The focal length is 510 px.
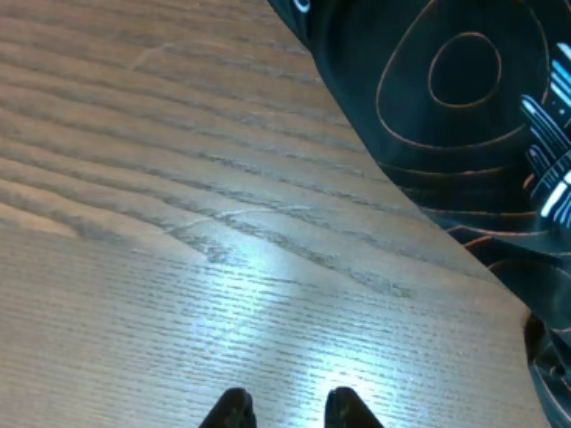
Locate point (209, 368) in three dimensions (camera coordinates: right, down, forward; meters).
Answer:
(-0.037, 0.076, 0.247)

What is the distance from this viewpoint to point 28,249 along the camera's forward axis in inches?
9.34

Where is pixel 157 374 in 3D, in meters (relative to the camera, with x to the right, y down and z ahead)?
(-0.064, 0.081, 0.251)

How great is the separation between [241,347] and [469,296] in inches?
4.26

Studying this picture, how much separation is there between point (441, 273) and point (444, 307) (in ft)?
0.056

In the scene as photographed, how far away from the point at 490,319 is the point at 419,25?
0.130 m

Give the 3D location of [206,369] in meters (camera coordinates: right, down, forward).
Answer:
(-0.039, 0.077, 0.247)

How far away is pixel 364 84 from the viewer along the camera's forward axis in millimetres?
195

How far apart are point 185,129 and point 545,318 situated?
170mm

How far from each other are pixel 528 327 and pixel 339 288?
87mm

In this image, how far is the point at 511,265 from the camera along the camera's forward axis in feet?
0.676

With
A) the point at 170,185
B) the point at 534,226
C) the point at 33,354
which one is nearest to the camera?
the point at 534,226

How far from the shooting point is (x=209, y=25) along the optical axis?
200mm

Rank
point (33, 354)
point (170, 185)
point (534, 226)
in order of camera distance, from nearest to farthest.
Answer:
point (534, 226)
point (170, 185)
point (33, 354)

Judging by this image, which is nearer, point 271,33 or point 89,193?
point 271,33

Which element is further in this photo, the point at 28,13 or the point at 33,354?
the point at 33,354

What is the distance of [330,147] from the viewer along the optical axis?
8.25 inches

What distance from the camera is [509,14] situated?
17.9 centimetres

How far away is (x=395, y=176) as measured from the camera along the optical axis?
0.670 feet

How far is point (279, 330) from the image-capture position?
0.778 ft

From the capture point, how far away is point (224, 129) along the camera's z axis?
0.212m

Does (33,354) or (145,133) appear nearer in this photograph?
(145,133)

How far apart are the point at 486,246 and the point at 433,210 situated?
2.6 centimetres
